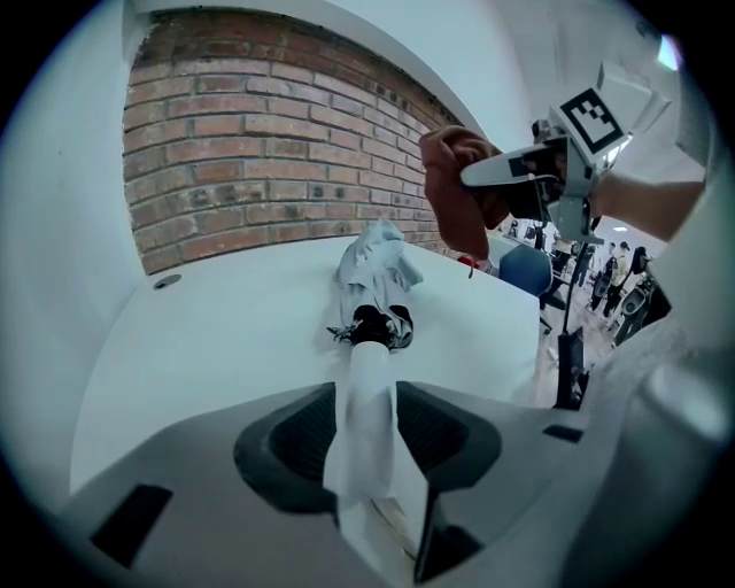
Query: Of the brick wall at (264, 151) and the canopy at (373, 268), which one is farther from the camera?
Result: brick wall
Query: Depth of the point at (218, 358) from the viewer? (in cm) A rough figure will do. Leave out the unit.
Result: 14
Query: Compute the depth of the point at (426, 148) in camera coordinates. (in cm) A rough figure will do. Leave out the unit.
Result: 18
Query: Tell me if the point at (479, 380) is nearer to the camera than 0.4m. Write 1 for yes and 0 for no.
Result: 1
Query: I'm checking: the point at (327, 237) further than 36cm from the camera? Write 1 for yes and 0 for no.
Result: 1
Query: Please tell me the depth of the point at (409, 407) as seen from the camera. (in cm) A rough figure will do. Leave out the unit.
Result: 9
